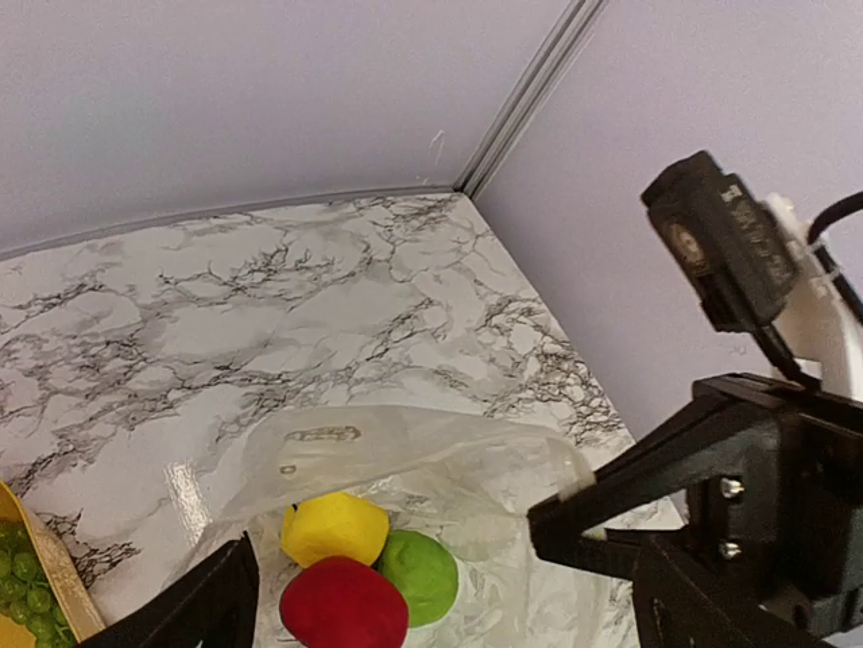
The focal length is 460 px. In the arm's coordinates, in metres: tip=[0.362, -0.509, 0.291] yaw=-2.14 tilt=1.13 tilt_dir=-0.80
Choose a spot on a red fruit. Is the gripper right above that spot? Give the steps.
Red fruit: at (340, 604)
Spot straight below the gripper: (315, 597)
Gap right in the picture ≈ 0.012 m
Gap up in the picture ≈ -0.003 m
Picture right, in the arm's axes = (cos(yaw), sin(yaw)) = (cos(-2.14), sin(-2.14)) = (-0.539, -0.842)
Picture up, in the arm's axes = (-sin(yaw), cos(yaw)) = (0.842, -0.539)
Move = gap right × picture right + gap up × picture up = 0.012 × (-0.539, -0.842) + (-0.003) × (0.842, -0.539) = (-0.009, -0.008) m
Goal = tip + move = (0.362, -0.509) + (-0.009, -0.008) = (0.353, -0.517) m
Distance to move = √((-0.009)² + (-0.008)²) = 0.012 m
Lined up (within 0.02 m)? 0.012 < 0.02, so yes
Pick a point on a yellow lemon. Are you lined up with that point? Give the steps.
Yellow lemon: at (337, 523)
Spot straight below the gripper: (315, 597)
Gap right in the picture ≈ 0.017 m
Gap up in the picture ≈ 0.053 m
Picture right, in the arm's axes = (cos(yaw), sin(yaw)) = (cos(-2.14), sin(-2.14)) = (-0.539, -0.842)
Picture up, in the arm's axes = (-sin(yaw), cos(yaw)) = (0.842, -0.539)
Move = gap right × picture right + gap up × picture up = 0.017 × (-0.539, -0.842) + 0.053 × (0.842, -0.539) = (0.035, -0.043) m
Goal = tip + move = (0.362, -0.509) + (0.035, -0.043) = (0.397, -0.552) m
Distance to move = √(0.035² + (-0.043)²) = 0.055 m
Lined up (within 0.02 m)? 0.055 ≥ 0.02, so no
